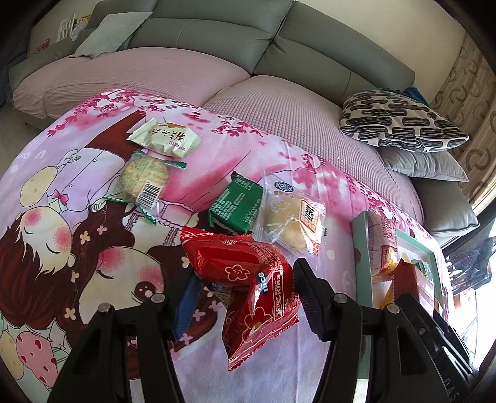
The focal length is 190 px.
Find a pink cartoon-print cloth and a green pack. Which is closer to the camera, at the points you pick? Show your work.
Pink cartoon-print cloth: at (285, 371), depth ≈ 12.7 cm
Green pack: at (235, 209), depth ≈ 17.9 cm
Compare the depths: 12.7 < 17.9
Answer: pink cartoon-print cloth
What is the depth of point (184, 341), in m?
0.123
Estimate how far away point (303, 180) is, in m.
0.279
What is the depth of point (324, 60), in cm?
61.1
